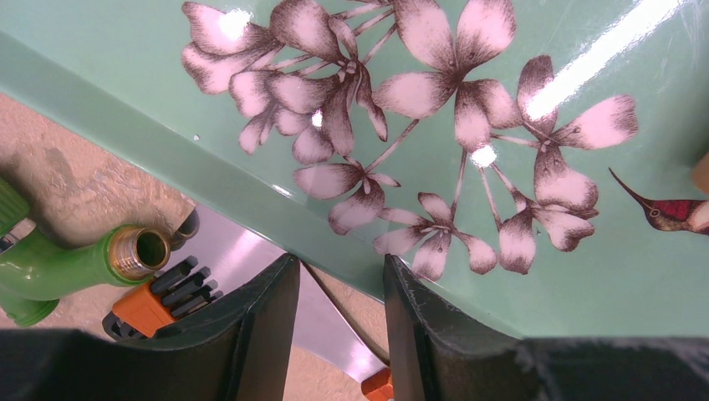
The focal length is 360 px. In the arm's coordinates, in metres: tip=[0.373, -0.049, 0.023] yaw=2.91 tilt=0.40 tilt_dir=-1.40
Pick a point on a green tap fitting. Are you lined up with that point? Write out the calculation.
Green tap fitting: at (45, 271)
Going straight down, the gripper lands at: (341, 261)
Offset right in the picture: about -0.133 m
Offset up in the picture: about -0.012 m
Picture right, in the arm's axes = (cos(yaw), sin(yaw)) = (cos(2.91), sin(2.91)) = (-0.973, 0.230)
Picture up, in the arm's axes = (-sin(yaw), cos(yaw)) = (-0.230, -0.973)
Move = offset right * picture right + offset up * picture up = -0.133 * (-0.973, 0.230) + (-0.012) * (-0.230, -0.973) = (0.132, -0.019) m
Goal = tip + move = (0.373, -0.049) + (0.132, -0.019) = (0.505, -0.068) m
Distance to move = sqrt(0.132^2 + (-0.019)^2) = 0.133 m
Lined up (within 0.02 m)? 0.133 >= 0.02, so no
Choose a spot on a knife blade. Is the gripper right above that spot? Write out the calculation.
Knife blade: at (225, 246)
Going straight down, the gripper lands at: (341, 261)
Offset right in the picture: about -0.058 m
Offset up in the picture: about -0.006 m (as if seen from straight overhead; perspective puts the point's pixel above the landing spot)
Picture right, in the arm's axes = (cos(yaw), sin(yaw)) = (cos(2.91), sin(2.91)) = (-0.973, 0.230)
Picture up, in the arm's axes = (-sin(yaw), cos(yaw)) = (-0.230, -0.973)
Move = offset right * picture right + offset up * picture up = -0.058 * (-0.973, 0.230) + (-0.006) * (-0.230, -0.973) = (0.058, -0.008) m
Goal = tip + move = (0.373, -0.049) + (0.058, -0.008) = (0.431, -0.057) m
Distance to move = sqrt(0.058^2 + (-0.008)^2) = 0.059 m
Lined up (within 0.02 m)? 0.059 >= 0.02, so no
